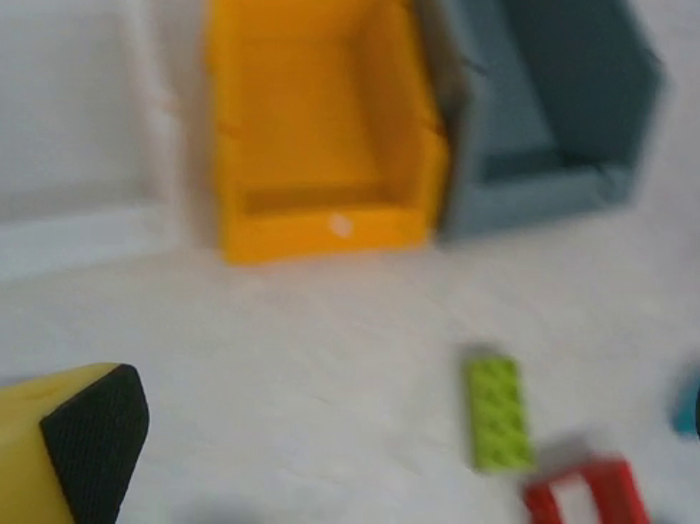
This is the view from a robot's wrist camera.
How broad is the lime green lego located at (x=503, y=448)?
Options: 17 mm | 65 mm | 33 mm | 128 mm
33 mm
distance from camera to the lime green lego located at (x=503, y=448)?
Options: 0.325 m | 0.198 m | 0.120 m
0.325 m
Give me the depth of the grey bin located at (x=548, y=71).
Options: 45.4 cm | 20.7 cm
45.4 cm
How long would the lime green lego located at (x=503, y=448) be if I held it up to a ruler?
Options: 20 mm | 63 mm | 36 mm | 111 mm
63 mm
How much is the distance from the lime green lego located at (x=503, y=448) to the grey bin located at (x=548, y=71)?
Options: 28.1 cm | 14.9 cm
28.1 cm
